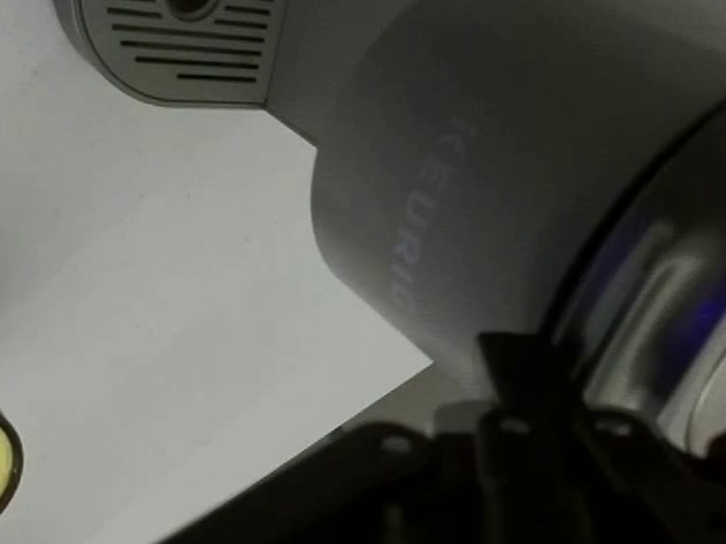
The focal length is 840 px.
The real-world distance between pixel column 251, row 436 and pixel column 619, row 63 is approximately 0.459 m.
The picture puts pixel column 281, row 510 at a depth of 0.104 m.
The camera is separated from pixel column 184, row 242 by 0.472 m.
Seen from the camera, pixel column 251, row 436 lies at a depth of 0.605 m.
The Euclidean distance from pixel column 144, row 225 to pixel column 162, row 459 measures 0.183 m.
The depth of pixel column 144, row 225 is 0.450 m.
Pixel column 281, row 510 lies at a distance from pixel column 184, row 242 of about 0.381 m.
